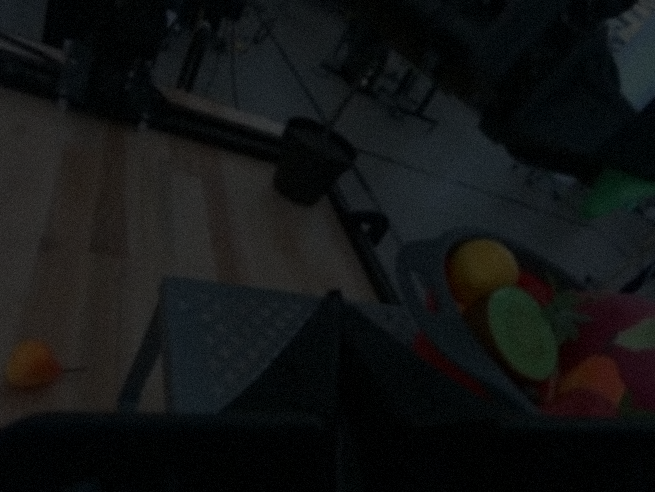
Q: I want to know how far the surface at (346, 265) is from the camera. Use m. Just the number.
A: 0.631
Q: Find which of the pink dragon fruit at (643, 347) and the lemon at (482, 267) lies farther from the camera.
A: lemon
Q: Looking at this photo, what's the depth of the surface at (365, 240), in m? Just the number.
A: 0.677
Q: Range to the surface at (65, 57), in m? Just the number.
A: 0.666
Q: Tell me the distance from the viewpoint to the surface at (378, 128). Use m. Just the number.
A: 4.338
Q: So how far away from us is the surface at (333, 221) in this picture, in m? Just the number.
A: 0.707
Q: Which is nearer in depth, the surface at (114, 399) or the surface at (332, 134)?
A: surface at (114, 399)
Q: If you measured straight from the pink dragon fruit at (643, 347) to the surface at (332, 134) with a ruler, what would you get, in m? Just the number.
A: 0.555
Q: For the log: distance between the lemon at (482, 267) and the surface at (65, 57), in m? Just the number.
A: 0.710
